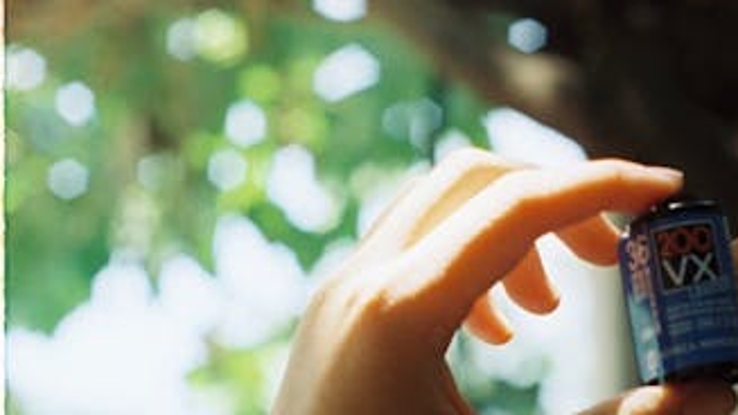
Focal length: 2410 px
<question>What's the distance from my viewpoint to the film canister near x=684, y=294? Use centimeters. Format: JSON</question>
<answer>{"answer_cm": 62.1}</answer>
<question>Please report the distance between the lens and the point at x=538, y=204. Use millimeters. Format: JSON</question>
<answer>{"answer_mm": 581}</answer>
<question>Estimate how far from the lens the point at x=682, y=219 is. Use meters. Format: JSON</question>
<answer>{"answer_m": 0.628}</answer>
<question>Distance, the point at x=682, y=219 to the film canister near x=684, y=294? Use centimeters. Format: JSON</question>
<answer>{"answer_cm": 2.1}</answer>
